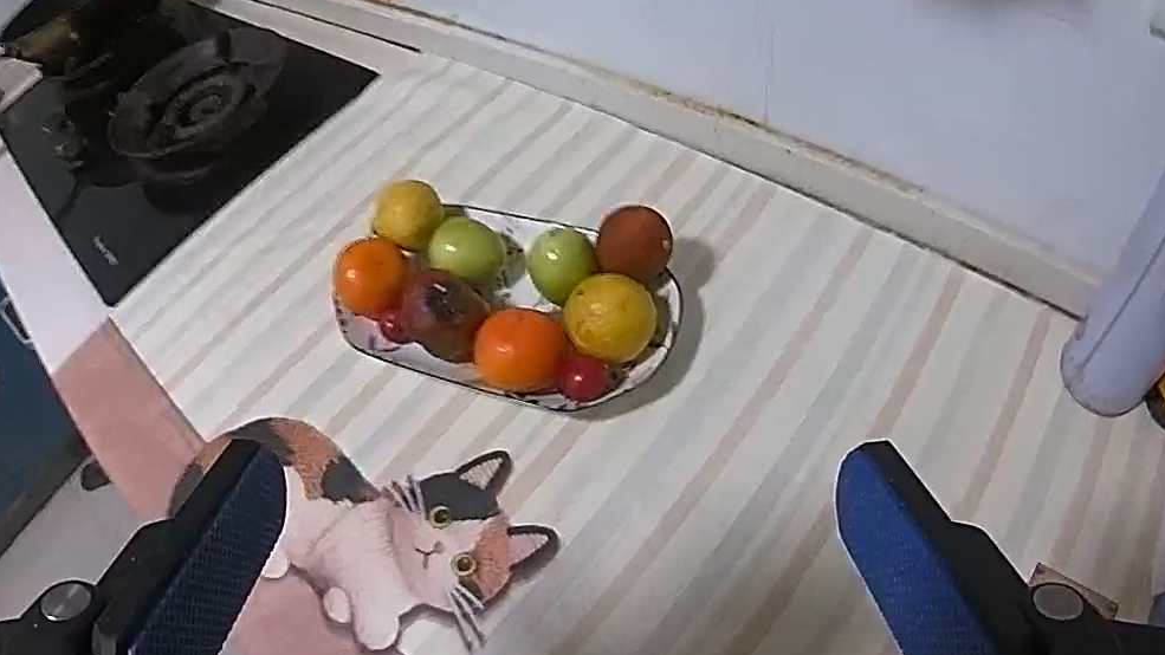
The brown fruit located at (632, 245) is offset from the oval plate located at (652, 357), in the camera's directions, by 14 millimetres to the left, 77 millimetres up and 6 millimetres forward.
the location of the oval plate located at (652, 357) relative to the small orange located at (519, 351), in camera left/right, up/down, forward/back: 90 millimetres to the right, 8 millimetres down and 21 millimetres forward
